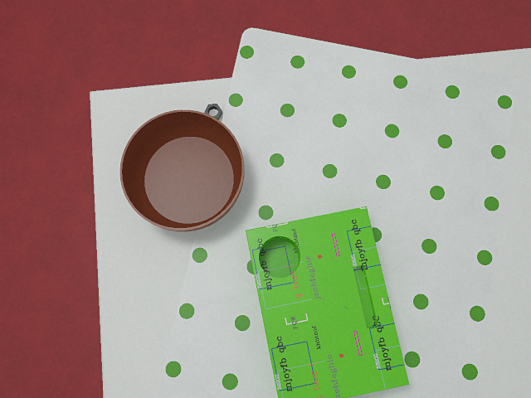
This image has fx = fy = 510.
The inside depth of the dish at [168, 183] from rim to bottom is 1.4 inches.
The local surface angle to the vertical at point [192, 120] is 9 deg.
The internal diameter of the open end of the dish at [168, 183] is 3.5 inches.
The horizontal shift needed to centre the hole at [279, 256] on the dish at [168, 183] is 3.8 inches.
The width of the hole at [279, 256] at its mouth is 1.2 inches.
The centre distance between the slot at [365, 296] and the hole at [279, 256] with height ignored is 2.7 inches.
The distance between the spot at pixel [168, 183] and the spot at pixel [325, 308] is 6.3 inches.
